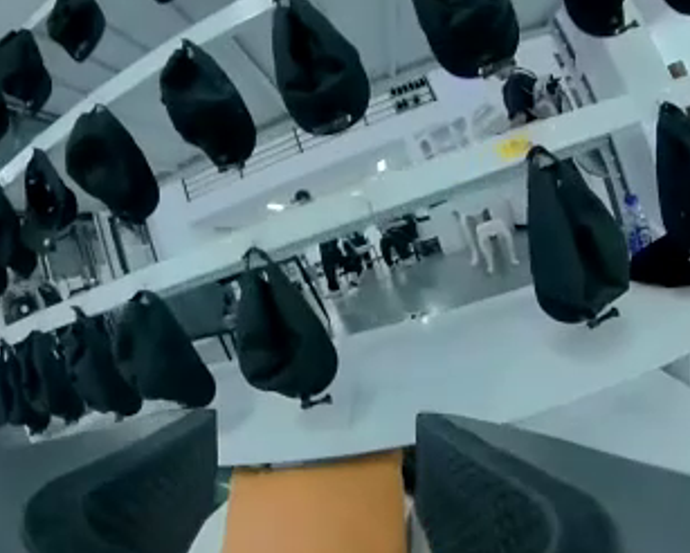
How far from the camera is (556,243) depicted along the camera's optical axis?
0.441 m

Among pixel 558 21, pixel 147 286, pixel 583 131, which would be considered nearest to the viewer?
pixel 583 131

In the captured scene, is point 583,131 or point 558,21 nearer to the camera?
point 583,131

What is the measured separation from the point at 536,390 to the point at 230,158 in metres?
0.653

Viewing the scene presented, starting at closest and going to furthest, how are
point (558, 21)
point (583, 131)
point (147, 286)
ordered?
point (583, 131) < point (147, 286) < point (558, 21)

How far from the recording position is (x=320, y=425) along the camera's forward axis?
637 mm

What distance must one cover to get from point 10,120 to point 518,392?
56.46 inches

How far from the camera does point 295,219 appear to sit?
21.01 inches

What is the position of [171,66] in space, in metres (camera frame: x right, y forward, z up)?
(-0.284, 0.460, 0.350)

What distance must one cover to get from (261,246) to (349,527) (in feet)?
1.726

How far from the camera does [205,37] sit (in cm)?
52.3

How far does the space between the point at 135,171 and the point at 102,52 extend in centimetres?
77.7

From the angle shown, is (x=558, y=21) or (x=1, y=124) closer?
(x=1, y=124)

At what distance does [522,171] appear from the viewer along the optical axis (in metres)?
0.499

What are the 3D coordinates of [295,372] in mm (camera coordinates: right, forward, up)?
(-74, 512, -148)

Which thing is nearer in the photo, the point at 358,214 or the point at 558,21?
the point at 358,214

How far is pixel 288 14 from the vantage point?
0.456 m

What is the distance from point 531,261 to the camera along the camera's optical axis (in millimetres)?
485

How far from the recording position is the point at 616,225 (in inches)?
16.82

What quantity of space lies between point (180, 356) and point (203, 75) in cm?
49.1

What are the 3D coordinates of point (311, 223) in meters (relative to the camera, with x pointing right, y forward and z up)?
(-0.053, 0.533, 0.084)

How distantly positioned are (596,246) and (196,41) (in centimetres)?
76.0

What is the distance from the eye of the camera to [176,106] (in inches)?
18.45
